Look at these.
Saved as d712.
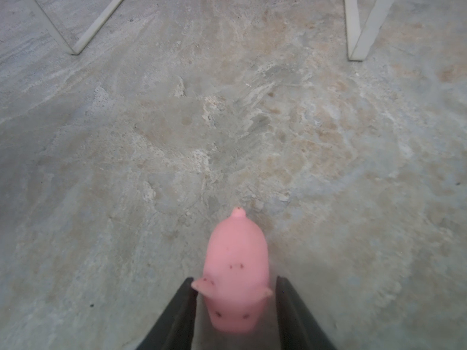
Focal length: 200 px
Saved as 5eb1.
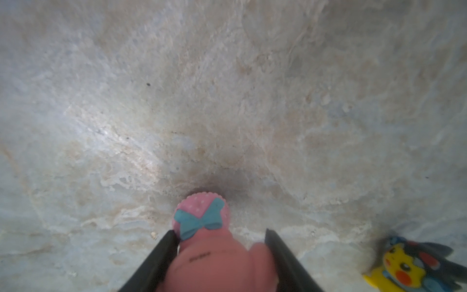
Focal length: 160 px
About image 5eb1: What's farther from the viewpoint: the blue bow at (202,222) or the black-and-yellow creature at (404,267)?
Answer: black-and-yellow creature
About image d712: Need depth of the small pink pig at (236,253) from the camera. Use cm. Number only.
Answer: 8.9
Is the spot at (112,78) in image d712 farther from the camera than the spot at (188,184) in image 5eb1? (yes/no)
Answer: Yes.
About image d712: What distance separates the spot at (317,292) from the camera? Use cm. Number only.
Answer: 10.0
